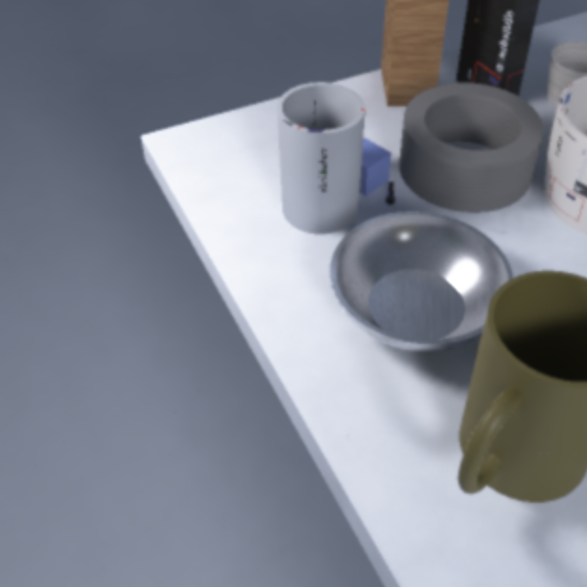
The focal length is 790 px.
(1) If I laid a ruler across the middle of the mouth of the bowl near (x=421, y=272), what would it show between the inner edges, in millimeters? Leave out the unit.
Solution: 113
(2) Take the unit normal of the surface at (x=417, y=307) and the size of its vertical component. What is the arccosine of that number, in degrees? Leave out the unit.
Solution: 0
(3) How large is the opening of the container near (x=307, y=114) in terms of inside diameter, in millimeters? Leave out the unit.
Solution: 55
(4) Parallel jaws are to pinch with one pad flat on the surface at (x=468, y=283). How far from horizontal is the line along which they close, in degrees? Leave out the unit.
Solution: 50
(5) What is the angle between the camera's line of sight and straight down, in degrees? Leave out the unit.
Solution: 42
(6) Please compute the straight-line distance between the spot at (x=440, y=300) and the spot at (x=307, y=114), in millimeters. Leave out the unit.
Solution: 168
